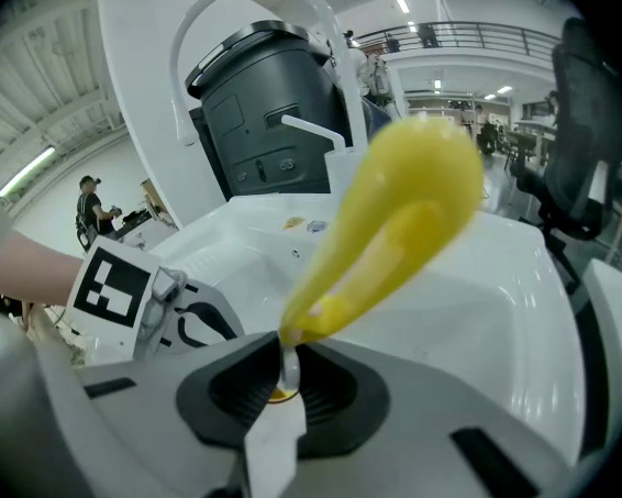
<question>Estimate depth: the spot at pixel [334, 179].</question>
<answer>18.2 centimeters.</answer>
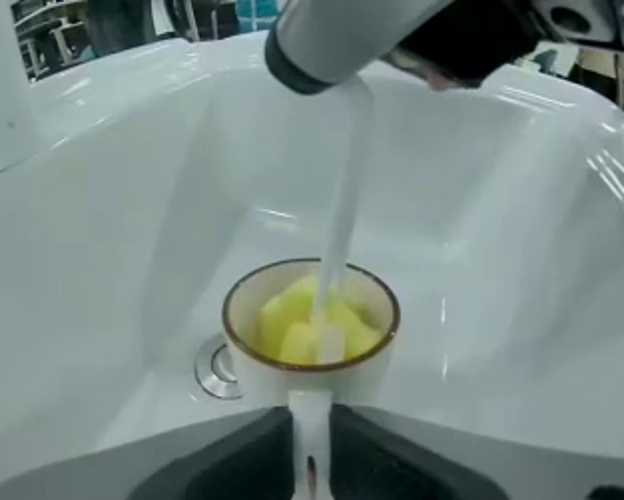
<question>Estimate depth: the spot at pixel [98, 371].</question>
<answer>17.3 centimeters.</answer>
